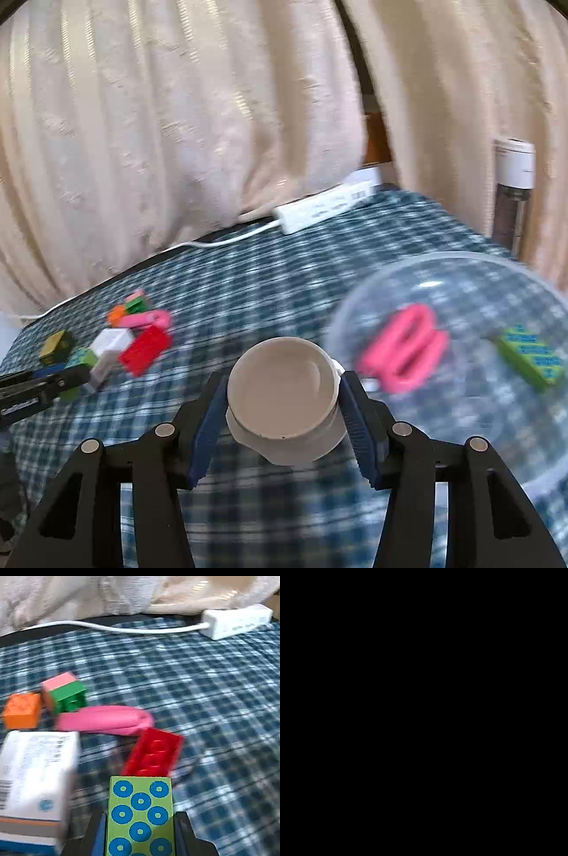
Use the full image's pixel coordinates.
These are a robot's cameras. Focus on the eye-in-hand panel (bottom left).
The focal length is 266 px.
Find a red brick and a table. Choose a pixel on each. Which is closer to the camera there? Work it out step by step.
Red brick: pixel (154, 752), depth ≈ 20.4 cm
Table: pixel (245, 724), depth ≈ 26.1 cm
Compare the depths: 20.4 < 26.1
Answer: red brick
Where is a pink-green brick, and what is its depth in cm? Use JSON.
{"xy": [65, 693], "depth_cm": 23.4}
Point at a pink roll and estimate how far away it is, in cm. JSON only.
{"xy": [105, 719], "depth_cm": 22.1}
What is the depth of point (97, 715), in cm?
22.1
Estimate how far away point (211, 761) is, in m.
0.225
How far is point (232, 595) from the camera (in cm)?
35.2
